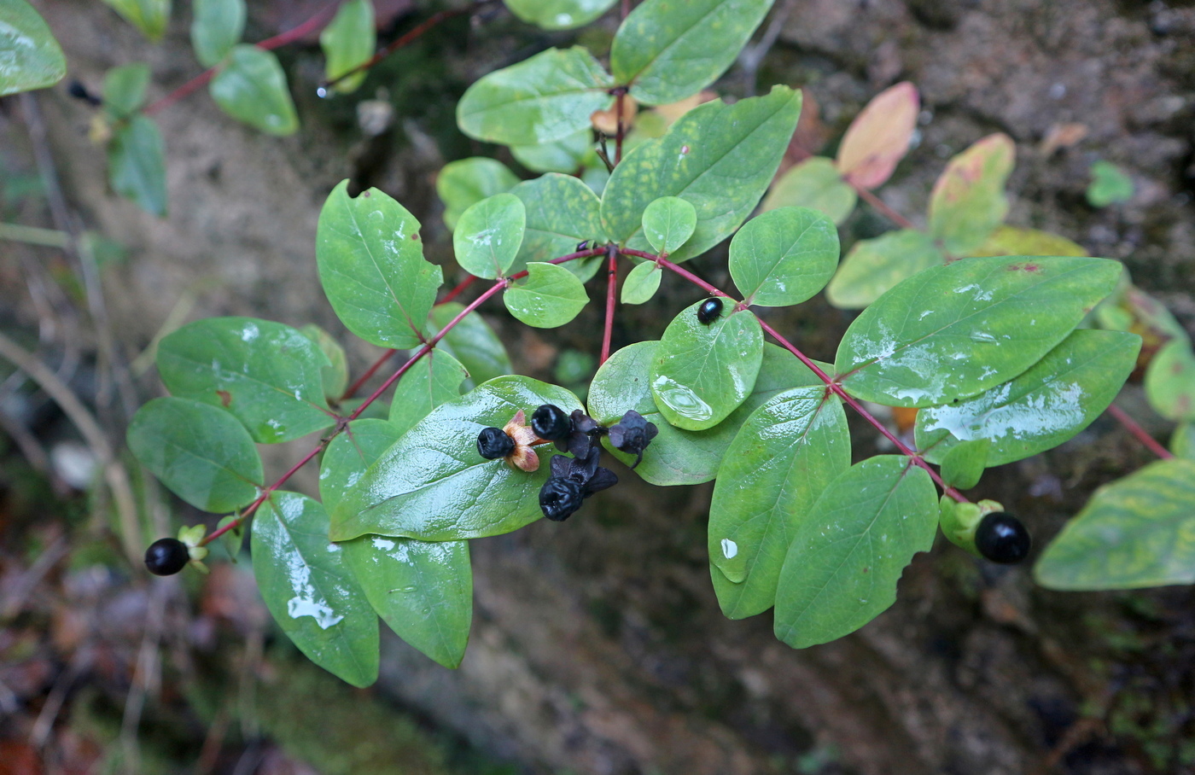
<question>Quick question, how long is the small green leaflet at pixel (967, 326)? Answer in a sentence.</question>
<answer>That's around 5.3 cm.</answer>
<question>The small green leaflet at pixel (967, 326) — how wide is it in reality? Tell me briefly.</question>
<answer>roughly 2.3 cm</answer>
